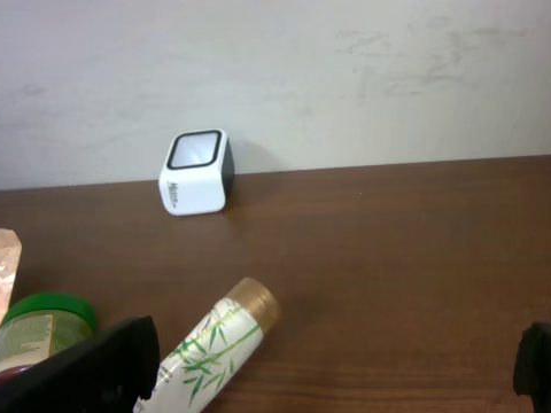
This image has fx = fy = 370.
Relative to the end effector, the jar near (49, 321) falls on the left.
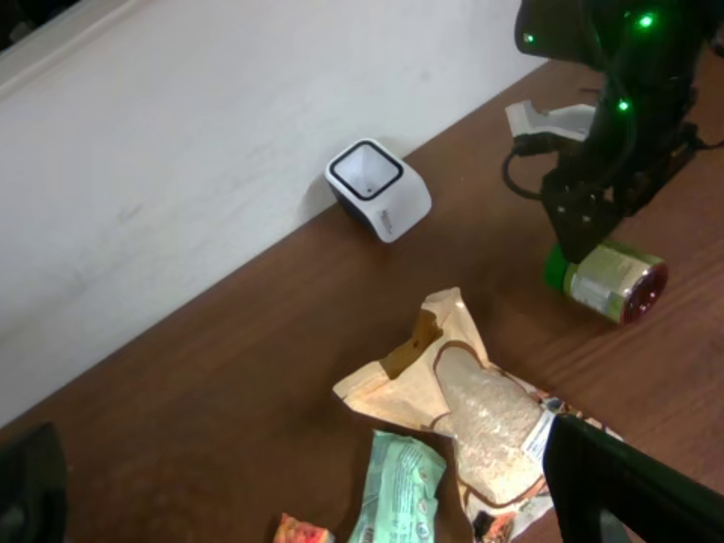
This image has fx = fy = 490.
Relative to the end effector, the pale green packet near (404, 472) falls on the right.
